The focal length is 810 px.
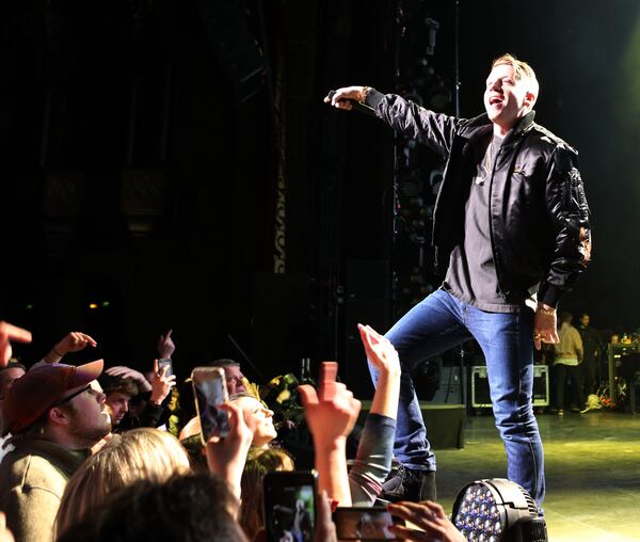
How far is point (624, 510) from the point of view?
177 inches

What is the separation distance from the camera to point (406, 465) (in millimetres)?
3410

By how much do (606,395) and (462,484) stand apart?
29.5 feet

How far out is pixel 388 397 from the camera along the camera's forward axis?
212 centimetres

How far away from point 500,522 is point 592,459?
466 centimetres

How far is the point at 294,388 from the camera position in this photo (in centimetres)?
685

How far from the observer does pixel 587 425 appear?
33.9ft

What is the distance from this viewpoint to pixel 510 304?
3.15 m

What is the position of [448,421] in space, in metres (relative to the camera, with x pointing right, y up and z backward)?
(1.24, -1.46, -7.84)

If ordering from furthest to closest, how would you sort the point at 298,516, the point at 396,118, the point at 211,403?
the point at 396,118 > the point at 211,403 > the point at 298,516

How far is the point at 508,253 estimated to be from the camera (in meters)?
3.19

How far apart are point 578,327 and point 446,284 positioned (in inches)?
493

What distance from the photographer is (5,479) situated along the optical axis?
238cm

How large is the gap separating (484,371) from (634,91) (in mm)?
6102

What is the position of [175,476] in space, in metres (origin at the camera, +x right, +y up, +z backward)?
(-0.18, -0.25, -1.00)

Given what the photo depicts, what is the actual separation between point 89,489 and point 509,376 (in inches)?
69.6

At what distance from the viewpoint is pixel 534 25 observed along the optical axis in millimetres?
14805

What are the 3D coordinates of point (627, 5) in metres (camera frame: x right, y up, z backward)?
(5.38, 4.63, -14.20)

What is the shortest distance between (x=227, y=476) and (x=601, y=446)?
6972 millimetres

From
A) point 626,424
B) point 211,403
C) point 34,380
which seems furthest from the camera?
point 626,424

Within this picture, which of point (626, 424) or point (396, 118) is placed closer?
point (396, 118)

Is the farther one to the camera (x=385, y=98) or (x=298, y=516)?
(x=385, y=98)

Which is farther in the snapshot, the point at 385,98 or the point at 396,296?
the point at 396,296
